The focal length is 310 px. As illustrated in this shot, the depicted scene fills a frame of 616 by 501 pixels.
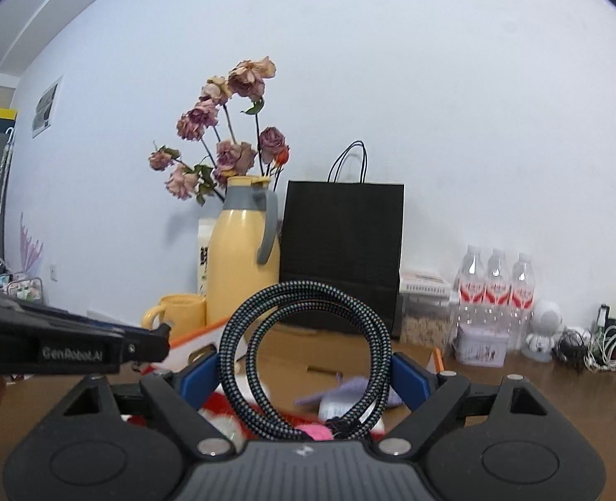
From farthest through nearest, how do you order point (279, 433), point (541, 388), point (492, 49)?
point (492, 49)
point (541, 388)
point (279, 433)

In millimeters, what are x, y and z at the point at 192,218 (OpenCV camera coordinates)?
(-340, -100, 868)

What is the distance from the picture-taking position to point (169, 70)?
88.7 centimetres

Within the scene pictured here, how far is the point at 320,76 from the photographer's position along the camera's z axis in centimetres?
72.1

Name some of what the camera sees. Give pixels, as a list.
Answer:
- coiled braided cable (305, 357)

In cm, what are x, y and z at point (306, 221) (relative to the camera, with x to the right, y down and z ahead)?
(-0.3, -6.0, 64.4)

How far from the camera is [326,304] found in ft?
0.501

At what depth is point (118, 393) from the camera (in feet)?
0.239

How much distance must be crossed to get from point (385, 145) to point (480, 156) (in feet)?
0.747

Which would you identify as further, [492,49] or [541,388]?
[492,49]

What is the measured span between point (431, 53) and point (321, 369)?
77.3 centimetres

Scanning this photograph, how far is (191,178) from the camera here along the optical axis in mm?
612

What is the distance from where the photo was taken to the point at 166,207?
904mm

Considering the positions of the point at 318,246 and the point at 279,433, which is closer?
the point at 279,433

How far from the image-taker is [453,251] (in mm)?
642

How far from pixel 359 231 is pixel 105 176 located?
3.371ft

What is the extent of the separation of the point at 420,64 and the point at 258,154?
472 millimetres

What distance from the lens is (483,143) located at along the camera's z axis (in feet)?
1.981
